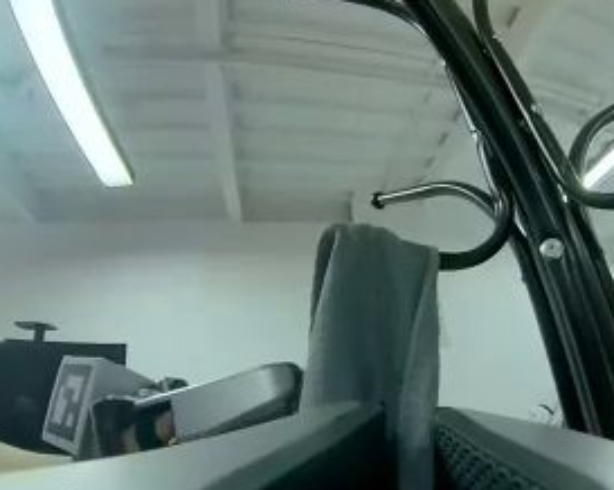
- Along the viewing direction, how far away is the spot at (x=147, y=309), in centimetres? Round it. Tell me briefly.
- The spot at (x=147, y=309) appears at a camera distance of 233 centimetres.
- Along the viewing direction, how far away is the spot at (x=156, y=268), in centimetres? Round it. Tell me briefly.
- The spot at (x=156, y=268) appears at a camera distance of 247 centimetres.
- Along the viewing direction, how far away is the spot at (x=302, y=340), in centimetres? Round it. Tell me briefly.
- The spot at (x=302, y=340) appears at a camera distance of 229 centimetres.
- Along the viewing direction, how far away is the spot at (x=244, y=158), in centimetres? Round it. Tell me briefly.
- The spot at (x=244, y=158) appears at a camera distance of 231 centimetres.
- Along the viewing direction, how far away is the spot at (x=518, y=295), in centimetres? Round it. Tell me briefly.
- The spot at (x=518, y=295) appears at a camera distance of 231 centimetres.
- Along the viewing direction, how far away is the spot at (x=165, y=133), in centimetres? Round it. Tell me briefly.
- The spot at (x=165, y=133) appears at a camera distance of 209 centimetres.
